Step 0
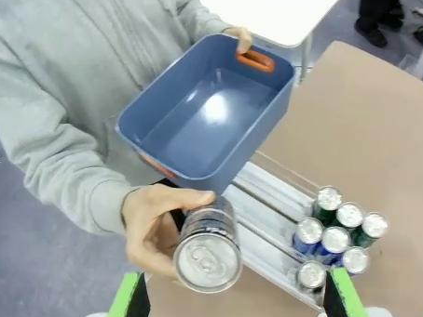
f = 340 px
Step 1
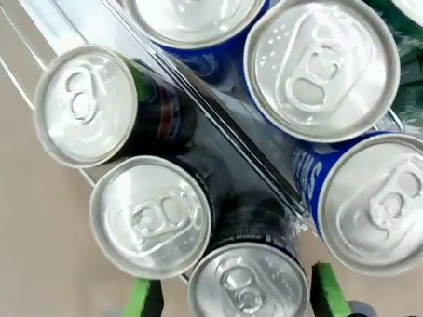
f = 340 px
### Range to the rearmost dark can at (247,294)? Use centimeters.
13.1 cm.

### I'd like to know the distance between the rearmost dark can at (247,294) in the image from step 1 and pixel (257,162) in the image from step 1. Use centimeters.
12.7 cm.

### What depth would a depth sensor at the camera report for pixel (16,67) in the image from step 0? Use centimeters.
45.2 cm.

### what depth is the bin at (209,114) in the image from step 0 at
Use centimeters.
62.3 cm.

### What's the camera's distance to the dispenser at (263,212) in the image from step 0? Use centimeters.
76.7 cm.

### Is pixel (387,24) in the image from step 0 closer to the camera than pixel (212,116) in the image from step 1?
No.

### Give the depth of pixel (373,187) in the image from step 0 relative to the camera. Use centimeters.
75.7 cm.

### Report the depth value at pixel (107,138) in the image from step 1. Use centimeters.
13.3 cm.

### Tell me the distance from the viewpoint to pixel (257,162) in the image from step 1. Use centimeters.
24.5 cm.

